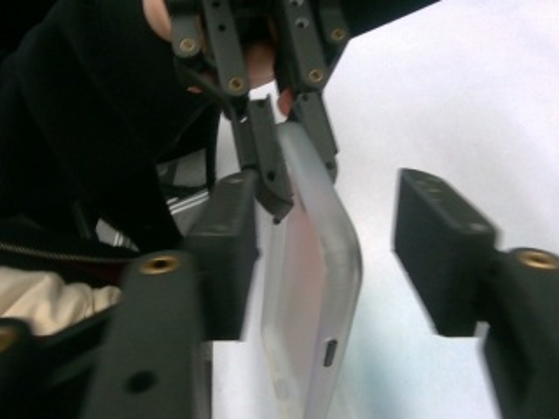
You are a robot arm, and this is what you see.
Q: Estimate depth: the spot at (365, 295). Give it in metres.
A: Approx. 0.266 m
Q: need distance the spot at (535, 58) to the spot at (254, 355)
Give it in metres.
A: Approx. 0.356 m
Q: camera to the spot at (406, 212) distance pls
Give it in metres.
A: Approx. 0.099 m
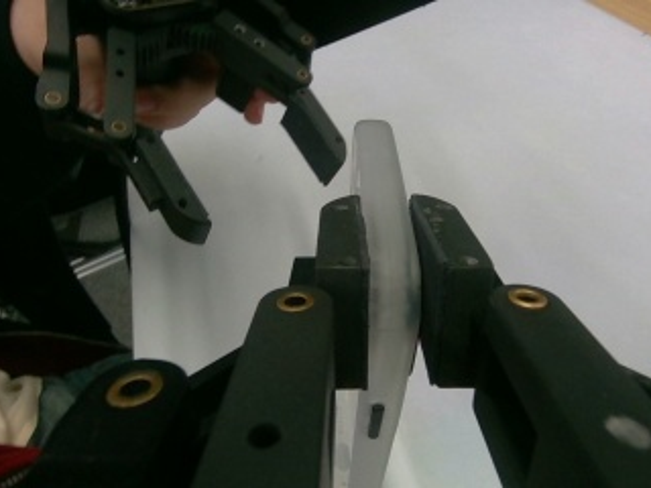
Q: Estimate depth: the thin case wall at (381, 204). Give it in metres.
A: Approx. 0.105 m
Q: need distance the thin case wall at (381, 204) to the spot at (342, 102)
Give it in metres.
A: Approx. 0.355 m
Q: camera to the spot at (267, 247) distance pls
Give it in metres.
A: Approx. 0.348 m
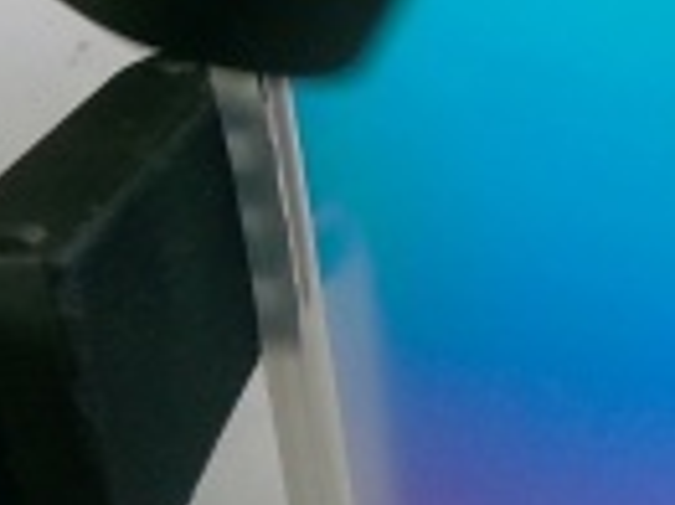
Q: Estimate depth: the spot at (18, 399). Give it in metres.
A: Approx. 0.069 m
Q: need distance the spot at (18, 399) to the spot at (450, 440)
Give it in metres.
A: Approx. 0.030 m
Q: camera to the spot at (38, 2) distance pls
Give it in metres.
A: Approx. 0.336 m
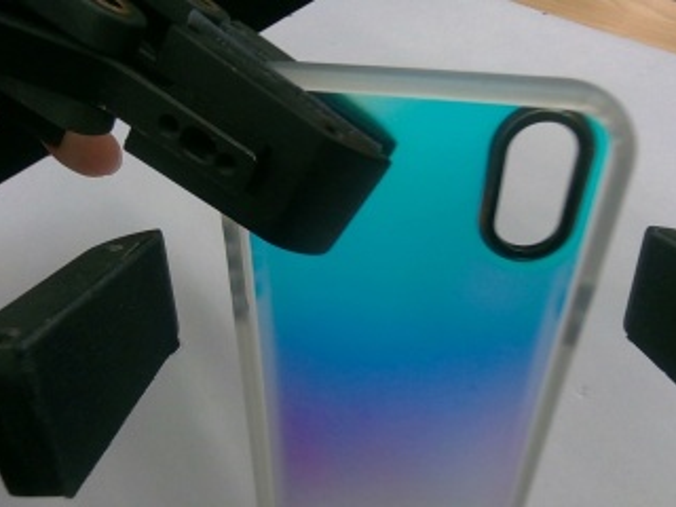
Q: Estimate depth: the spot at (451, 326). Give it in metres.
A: Approx. 0.082 m
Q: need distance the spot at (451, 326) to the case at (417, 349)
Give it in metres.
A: Approx. 0.008 m
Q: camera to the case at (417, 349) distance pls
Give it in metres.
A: Approx. 0.086 m
